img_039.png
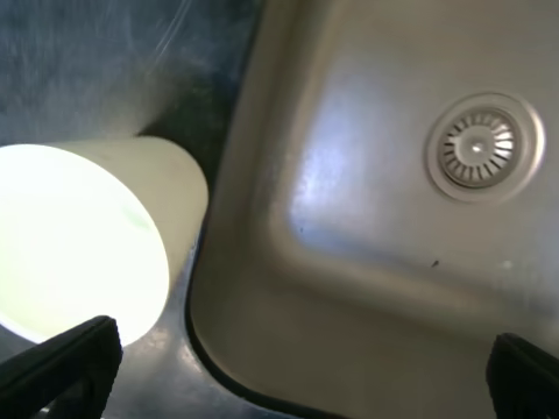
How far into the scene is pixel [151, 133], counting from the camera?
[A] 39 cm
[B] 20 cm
B

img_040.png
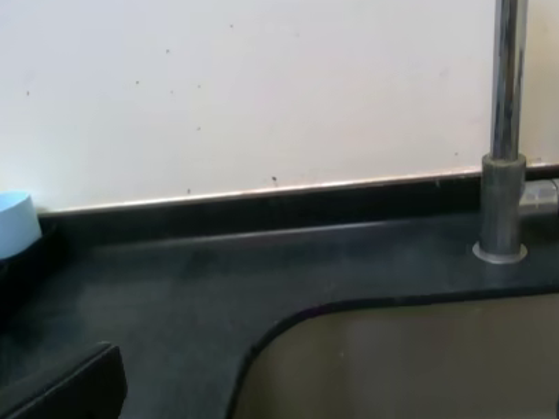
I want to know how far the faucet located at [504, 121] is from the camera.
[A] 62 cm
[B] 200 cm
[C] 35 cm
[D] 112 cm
C

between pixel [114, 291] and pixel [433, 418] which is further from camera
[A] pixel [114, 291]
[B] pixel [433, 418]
A

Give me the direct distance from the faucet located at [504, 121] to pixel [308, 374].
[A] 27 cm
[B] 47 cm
A

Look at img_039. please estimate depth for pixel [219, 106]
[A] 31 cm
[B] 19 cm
B

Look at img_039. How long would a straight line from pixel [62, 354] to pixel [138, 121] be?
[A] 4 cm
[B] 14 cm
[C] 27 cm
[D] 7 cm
B

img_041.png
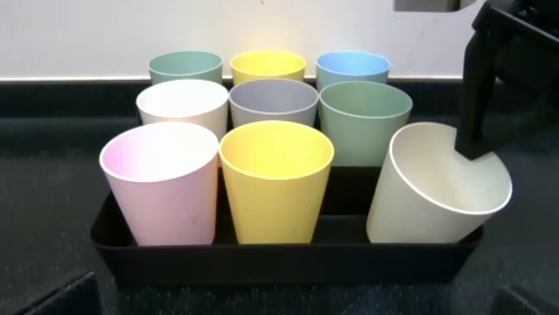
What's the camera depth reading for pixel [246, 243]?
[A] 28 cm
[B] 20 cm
A

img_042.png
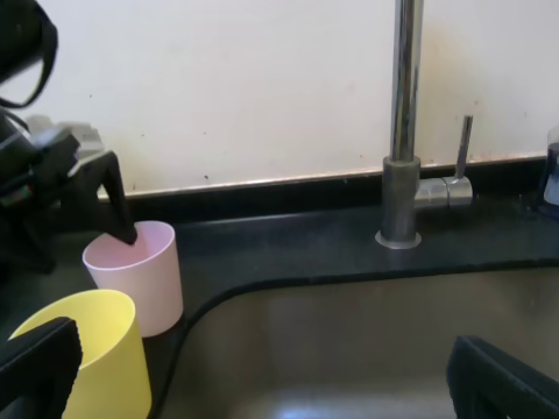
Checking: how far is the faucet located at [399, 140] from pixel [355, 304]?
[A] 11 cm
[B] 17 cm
B

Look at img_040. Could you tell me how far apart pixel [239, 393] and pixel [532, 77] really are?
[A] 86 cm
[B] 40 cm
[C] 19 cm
B

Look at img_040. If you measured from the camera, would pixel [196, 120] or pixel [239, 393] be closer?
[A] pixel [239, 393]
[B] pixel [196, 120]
A

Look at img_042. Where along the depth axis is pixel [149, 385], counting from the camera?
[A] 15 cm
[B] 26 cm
B

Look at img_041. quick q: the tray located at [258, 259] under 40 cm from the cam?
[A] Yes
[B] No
A

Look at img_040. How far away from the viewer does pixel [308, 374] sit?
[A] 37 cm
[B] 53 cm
A

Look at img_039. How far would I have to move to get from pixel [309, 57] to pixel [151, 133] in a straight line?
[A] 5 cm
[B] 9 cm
B

